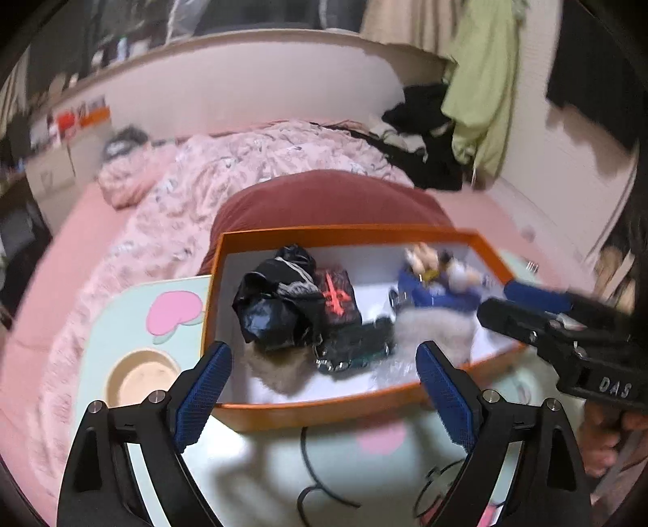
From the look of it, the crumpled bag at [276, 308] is 13 centimetres from the camera.
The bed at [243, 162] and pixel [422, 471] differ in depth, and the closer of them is pixel [422, 471].
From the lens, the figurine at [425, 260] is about 19 centimetres away.
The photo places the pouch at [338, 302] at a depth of 18 centimetres.
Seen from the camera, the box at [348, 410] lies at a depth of 12 centimetres.
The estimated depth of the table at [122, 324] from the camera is 18 centimetres.
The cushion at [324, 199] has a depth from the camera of 28 centimetres.
